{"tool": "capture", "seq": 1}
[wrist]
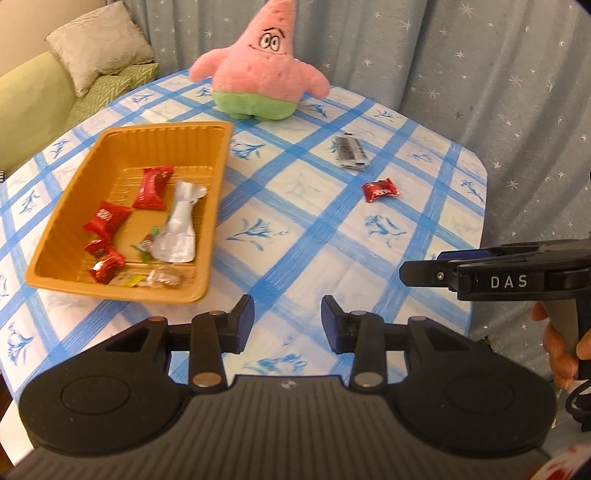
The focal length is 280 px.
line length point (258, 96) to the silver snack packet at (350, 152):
6.9 inches.
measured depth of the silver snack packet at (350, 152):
16.2 inches.
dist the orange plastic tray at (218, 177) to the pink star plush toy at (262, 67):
8.9 inches.
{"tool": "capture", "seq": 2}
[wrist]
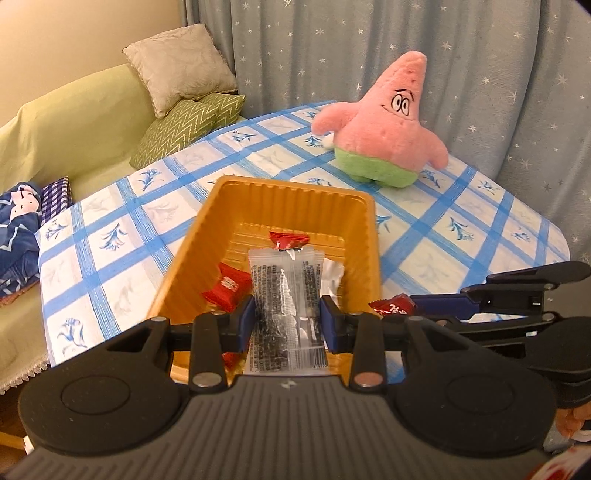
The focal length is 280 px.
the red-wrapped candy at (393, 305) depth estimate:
7.0 inches.
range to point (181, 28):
38.0 inches.
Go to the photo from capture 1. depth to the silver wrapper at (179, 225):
11.7 inches.
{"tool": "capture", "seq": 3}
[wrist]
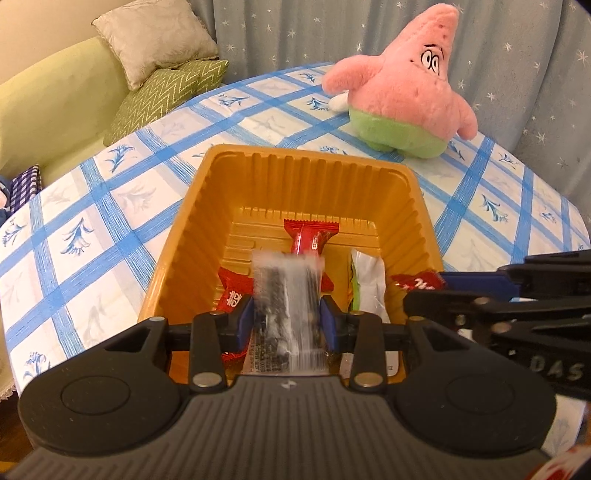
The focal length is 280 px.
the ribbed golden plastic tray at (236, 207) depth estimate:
11.5 inches.
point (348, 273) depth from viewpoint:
9.9 inches.
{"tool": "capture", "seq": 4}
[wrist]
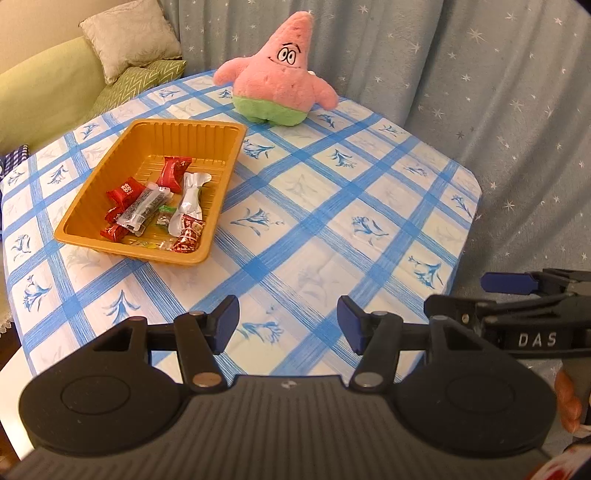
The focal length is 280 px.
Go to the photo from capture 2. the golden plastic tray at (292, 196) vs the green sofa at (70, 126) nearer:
The golden plastic tray.
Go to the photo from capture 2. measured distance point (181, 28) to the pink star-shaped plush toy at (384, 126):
47.1 inches.
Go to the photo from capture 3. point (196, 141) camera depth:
14.9 inches.
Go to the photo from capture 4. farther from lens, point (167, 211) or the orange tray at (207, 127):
The orange tray at (207, 127).
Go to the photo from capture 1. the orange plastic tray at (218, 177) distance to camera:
11.5 inches.
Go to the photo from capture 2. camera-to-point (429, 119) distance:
27.0 inches.
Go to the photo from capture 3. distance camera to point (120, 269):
9.6 inches.
